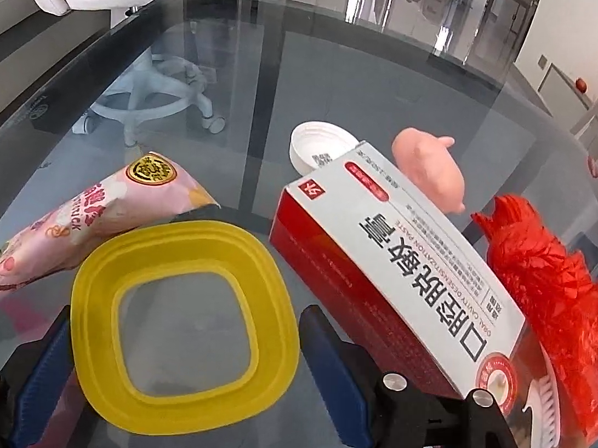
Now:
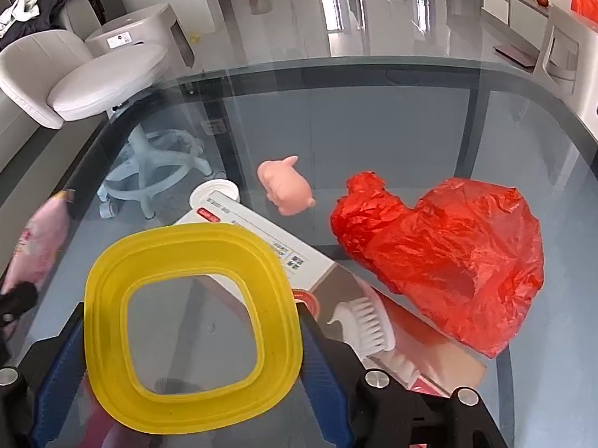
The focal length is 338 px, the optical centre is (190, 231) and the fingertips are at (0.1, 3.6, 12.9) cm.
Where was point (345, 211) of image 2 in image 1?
[526, 245]
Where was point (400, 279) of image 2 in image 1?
[584, 361]
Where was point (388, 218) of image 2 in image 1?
[579, 278]
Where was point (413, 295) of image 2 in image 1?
[584, 381]
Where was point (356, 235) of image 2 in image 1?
[529, 282]
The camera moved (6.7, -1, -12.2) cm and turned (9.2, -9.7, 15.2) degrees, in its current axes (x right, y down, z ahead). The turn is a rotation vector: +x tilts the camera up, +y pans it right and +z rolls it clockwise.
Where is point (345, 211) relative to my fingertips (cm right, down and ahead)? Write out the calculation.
Match in image 1: (526, 245)
Lens distortion: too large to triangulate
Depth ≈ 19.1 cm
Right of the camera ≈ 9.5 cm
Down from the camera ≈ -1.3 cm
Offset = (right, down, depth) - fingertips = (9.5, -1.3, 19.1) - (0.1, 3.6, 12.9) = (9.4, -4.9, 6.2) cm
Between the fingers? no
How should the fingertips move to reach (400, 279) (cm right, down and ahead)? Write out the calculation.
Match in image 1: (584, 361)
Lens distortion: too large to triangulate
Depth ≈ 13.4 cm
Right of the camera ≈ 9.8 cm
Down from the camera ≈ 2.2 cm
Offset = (right, down, depth) - fingertips = (9.8, 2.2, 13.4) - (0.1, 3.6, 12.9) = (9.7, -1.4, 0.5) cm
Between the fingers? no
